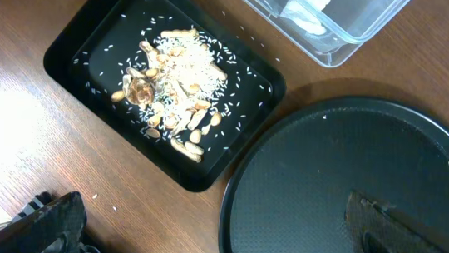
the round black tray near (360, 143) lateral displacement from the gripper axis: Right by 8in
the round black tray near (360, 143) forward separation from the fingertips along the gripper's pointing direction: 10in
left/right shift for the shallow black tray near (109, 22): Left by 6in
tool tip to the shallow black tray near (109, 22) along axis: 13in
